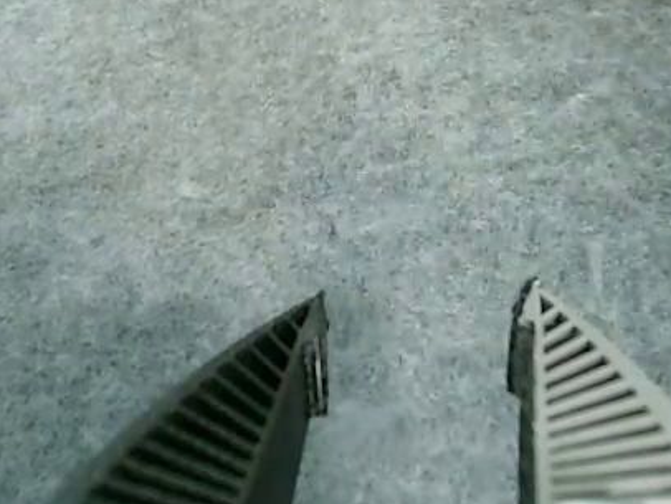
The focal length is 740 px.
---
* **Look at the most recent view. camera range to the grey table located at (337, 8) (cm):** 23
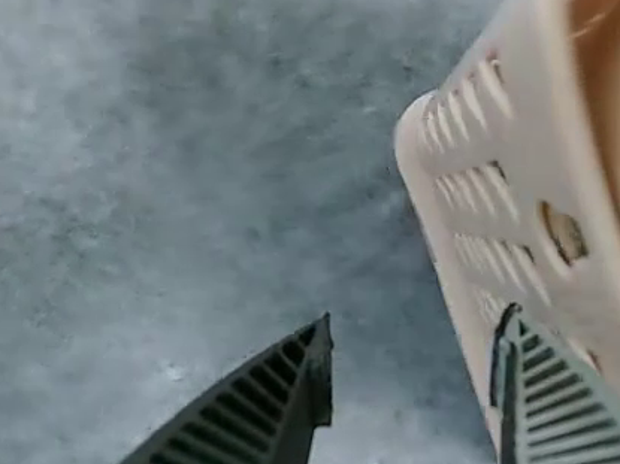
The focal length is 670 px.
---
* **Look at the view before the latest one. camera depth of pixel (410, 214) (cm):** 19
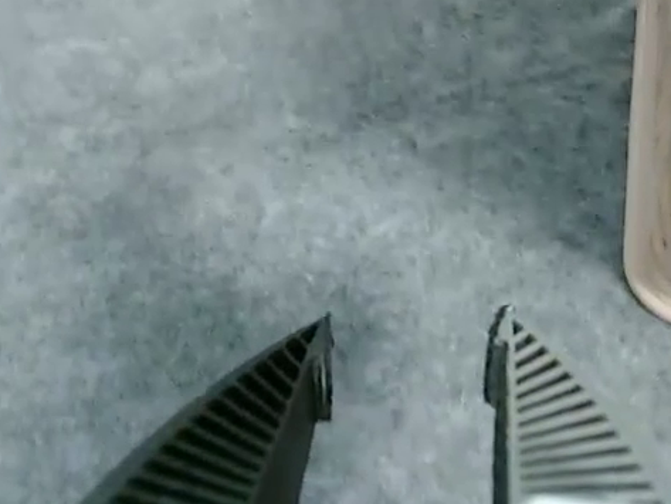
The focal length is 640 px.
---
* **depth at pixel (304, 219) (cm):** 21
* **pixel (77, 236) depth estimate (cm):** 23
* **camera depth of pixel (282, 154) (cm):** 22
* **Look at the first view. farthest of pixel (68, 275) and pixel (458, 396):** pixel (68, 275)
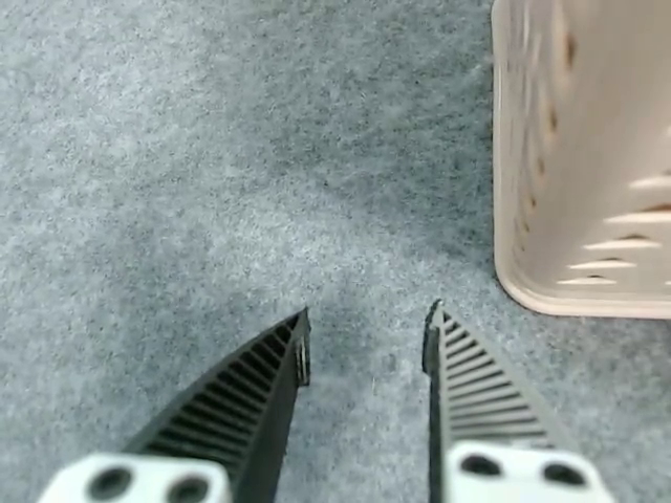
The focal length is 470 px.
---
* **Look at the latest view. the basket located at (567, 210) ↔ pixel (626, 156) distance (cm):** 2
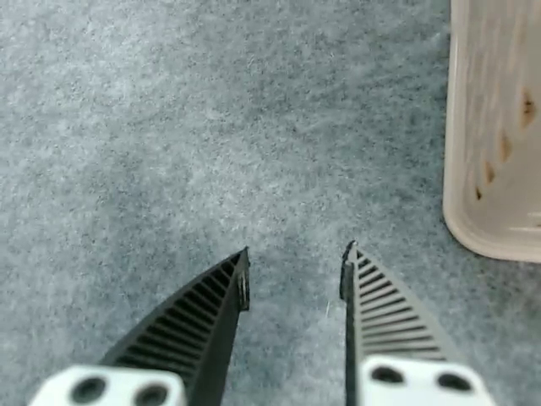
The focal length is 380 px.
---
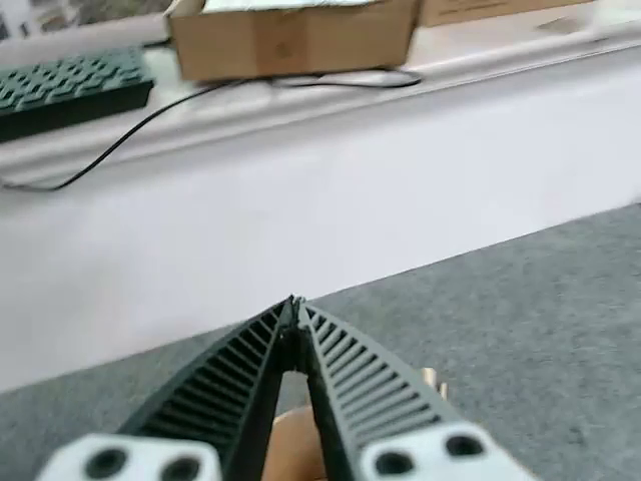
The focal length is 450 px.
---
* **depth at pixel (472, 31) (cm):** 40
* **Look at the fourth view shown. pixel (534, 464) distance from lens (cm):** 7
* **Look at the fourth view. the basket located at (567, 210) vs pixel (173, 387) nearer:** basket located at (567, 210)
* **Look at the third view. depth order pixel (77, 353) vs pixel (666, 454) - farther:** pixel (77, 353)
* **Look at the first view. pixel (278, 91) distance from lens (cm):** 22
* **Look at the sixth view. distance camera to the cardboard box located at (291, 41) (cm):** 33
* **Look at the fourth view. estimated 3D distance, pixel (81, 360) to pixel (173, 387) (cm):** 5
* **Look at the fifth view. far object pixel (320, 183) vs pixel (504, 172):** pixel (320, 183)
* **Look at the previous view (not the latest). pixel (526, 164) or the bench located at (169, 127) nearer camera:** pixel (526, 164)
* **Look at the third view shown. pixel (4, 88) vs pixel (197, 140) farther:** pixel (4, 88)
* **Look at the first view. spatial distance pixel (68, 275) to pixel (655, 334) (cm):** 15
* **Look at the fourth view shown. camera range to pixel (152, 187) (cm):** 21
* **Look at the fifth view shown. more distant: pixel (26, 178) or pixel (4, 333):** pixel (26, 178)
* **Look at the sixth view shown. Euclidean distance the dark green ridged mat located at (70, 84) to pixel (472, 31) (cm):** 33
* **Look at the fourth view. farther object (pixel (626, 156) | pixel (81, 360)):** pixel (81, 360)
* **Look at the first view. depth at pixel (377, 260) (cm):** 19
